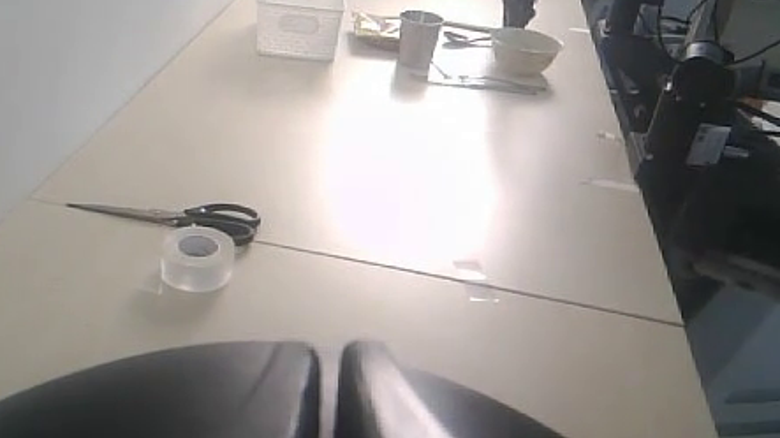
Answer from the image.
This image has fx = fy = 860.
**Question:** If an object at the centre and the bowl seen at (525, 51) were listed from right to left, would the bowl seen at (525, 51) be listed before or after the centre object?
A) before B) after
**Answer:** A

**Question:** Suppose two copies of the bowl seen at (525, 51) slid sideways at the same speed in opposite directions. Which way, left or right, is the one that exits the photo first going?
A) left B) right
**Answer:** B

